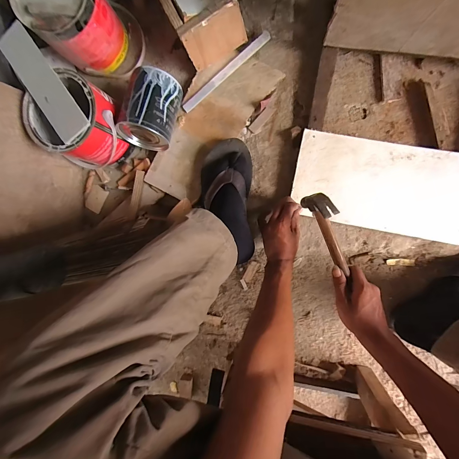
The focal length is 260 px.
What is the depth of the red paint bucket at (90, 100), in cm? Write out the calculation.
Edge pixels: (26, 91), (121, 159)
Real size ~ 24.9 cm
Size in pixels = sqrt((121 - 26)**2 + (159 - 91)**2) = 117 px
Depth = focal length * real size / size in pixels = 260 * 24.9 / 117 = 55.3 cm
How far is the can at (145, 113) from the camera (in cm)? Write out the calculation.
Edge pixels: (163, 70), (138, 147)
Real size ~ 16.8 cm
Size in pixels = sqrt((163 - 138)**2 + (147 - 70)**2) = 81 px
Depth = focal length * real size / size in pixels = 260 * 16.8 / 81 = 53.9 cm
